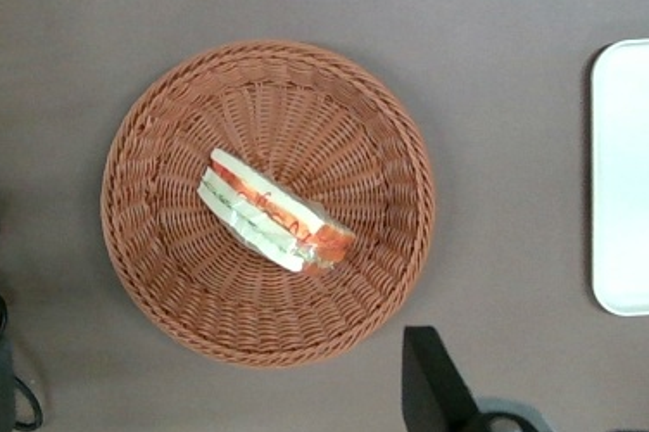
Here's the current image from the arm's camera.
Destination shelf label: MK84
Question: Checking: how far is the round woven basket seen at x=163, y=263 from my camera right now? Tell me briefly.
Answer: The depth of the round woven basket seen at x=163, y=263 is 62.4 cm.

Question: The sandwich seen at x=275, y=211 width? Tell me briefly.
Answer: The real width of the sandwich seen at x=275, y=211 is roughly 5.4 cm.

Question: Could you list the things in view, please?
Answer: In view are a woven basket, a wrapped sandwich, a pale object with rounded corners, some black parts at the bottom edge and a dark object with a loop at the lower left.

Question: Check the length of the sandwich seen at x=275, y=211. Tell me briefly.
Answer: The estimate for the length of the sandwich seen at x=275, y=211 is 14.1 cm.

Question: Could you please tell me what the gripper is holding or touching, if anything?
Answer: Nothing that can be seen.

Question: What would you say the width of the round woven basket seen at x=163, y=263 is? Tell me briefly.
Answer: Edge to edge, the round woven basket seen at x=163, y=263 spans 29.5 cm.

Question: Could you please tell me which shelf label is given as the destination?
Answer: The destination shelf label is MK84.

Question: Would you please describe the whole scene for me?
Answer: The photo looks down on a plain grey surface with a round woven basket that has a wrapped sandwich lying inside it. A pale, rounded-corner object is partly visible at the right edge. Black parts show at the bottom, and a dark object with a cable-like loop is at the lower left.

